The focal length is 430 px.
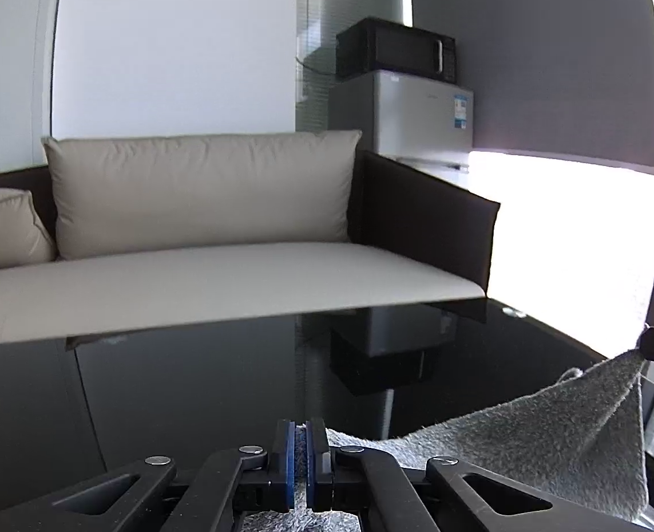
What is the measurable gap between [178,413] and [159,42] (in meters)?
1.464

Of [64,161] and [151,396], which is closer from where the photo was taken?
[151,396]

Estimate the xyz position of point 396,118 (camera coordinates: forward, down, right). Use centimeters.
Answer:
(157.2, -57.2, 27.0)

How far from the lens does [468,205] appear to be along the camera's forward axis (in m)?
1.002

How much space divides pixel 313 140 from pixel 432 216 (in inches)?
17.97

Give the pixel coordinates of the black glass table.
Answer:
(219, 380)

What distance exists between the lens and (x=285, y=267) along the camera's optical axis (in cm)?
96.6

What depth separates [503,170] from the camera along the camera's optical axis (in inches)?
63.02

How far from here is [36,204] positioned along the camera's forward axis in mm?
1123

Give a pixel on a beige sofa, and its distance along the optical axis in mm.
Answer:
[185, 277], 867 mm

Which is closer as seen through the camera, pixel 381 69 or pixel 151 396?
pixel 151 396

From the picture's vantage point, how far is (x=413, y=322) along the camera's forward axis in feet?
1.826

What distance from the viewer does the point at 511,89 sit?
1.477 meters

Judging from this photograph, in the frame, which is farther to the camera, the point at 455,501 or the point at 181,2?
the point at 181,2

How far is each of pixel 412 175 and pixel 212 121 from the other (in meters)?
0.752

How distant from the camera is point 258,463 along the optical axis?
0.329 feet

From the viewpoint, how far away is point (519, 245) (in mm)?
1572

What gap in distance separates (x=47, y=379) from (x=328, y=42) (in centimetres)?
207.1

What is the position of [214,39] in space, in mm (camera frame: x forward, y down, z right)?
(1396, -859, -396)
